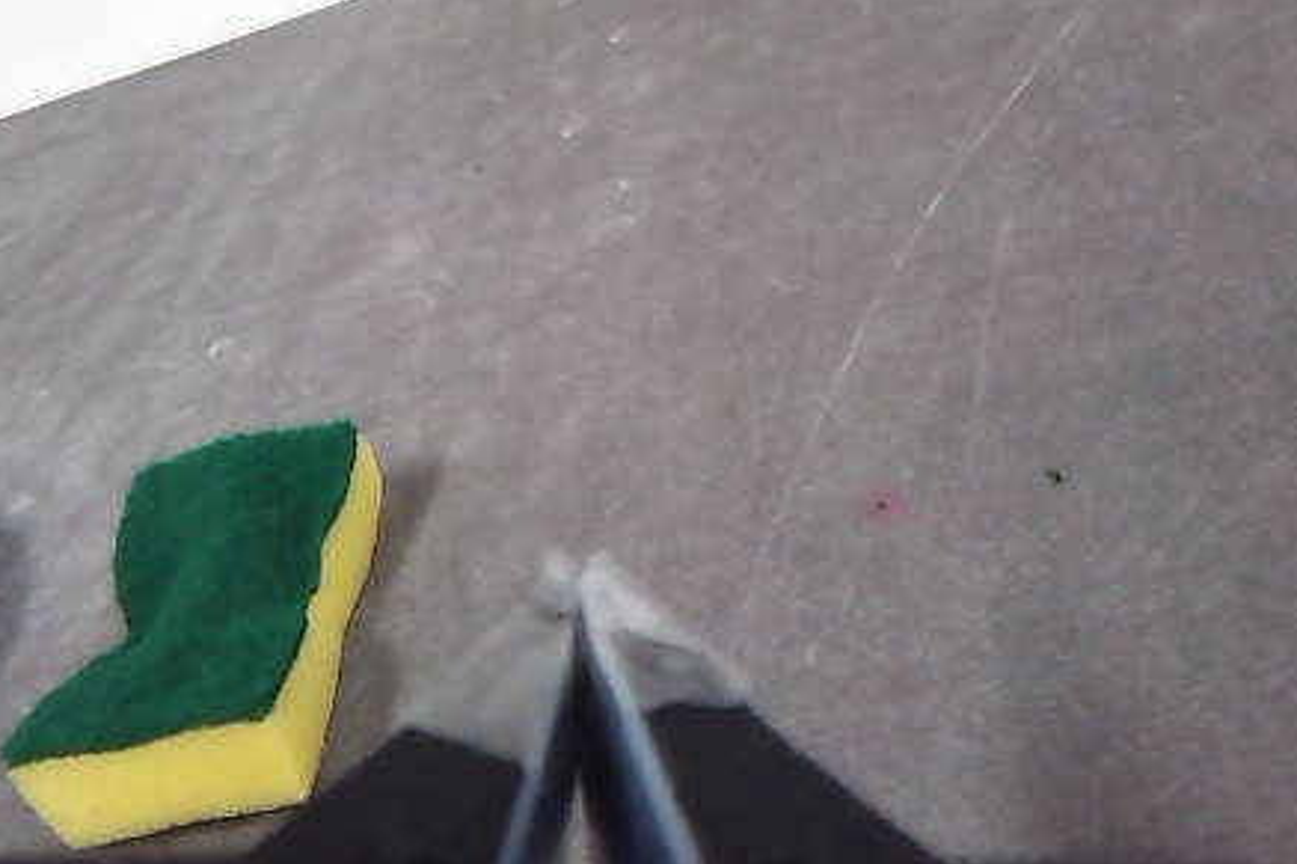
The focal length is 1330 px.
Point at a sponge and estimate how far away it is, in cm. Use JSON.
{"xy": [212, 622], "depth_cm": 29.5}
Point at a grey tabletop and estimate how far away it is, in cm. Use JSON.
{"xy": [1034, 227], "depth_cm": 36.0}
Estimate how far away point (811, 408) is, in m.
0.334
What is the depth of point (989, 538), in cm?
27.9
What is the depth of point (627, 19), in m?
0.593
